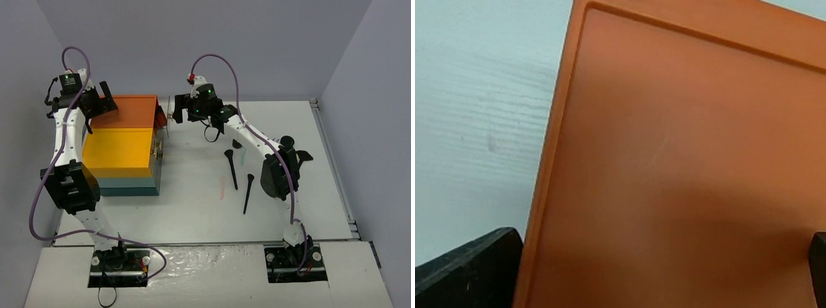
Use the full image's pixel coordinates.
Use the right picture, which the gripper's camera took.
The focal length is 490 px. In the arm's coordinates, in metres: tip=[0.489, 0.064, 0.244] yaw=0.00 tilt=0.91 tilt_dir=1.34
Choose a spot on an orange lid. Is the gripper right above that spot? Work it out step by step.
Orange lid: pixel (789, 190)
Spot straight below the gripper: (665, 240)
Gap right in the image ≈ 0.035 m
Gap up in the image ≈ 0.016 m
Image right, in the arm's axes = (cos(yaw), sin(yaw)) = (cos(0.00), sin(0.00)) = (1.000, 0.000)
Image up, in the arm's axes = (-sin(yaw), cos(yaw)) = (0.000, 1.000)
Move = gap right × image right + gap up × image up = 0.035 × (1.000, 0.000) + 0.016 × (0.000, 1.000) = (0.035, 0.016) m
New position = tip + move = (0.489, 0.064) + (0.035, 0.016) = (0.524, 0.080) m
Distance to move = √(0.035² + 0.016²) = 0.038 m
Lined up (within 0.02 m)? 0.038 ≥ 0.02, so no
